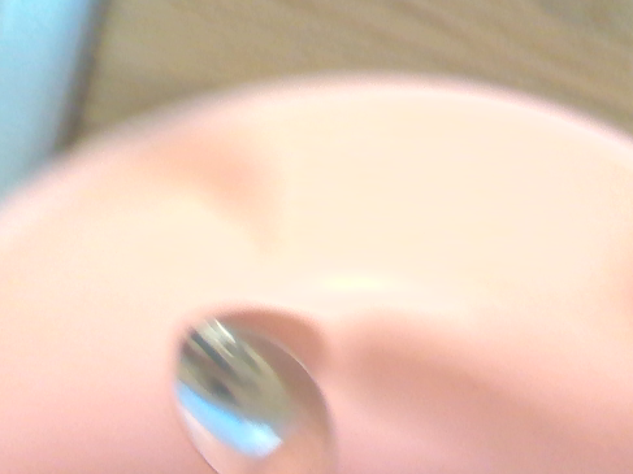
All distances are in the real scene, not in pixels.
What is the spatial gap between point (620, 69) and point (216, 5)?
0.134 m

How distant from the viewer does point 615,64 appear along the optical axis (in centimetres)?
26.3

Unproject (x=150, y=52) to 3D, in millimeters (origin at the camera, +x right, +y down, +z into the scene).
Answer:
(-53, -58, 251)

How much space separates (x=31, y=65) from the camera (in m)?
0.229

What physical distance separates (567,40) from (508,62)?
0.069ft

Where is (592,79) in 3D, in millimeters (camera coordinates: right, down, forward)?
(91, -52, 263)

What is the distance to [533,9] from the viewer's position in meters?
0.261

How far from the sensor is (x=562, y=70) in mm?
262

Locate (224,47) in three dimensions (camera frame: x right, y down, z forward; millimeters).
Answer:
(-29, -60, 252)

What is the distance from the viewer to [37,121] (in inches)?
9.00

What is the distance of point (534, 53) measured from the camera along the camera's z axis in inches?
10.27

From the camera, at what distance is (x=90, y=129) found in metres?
0.249

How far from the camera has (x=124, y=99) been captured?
250 millimetres

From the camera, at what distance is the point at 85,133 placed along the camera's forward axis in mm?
249
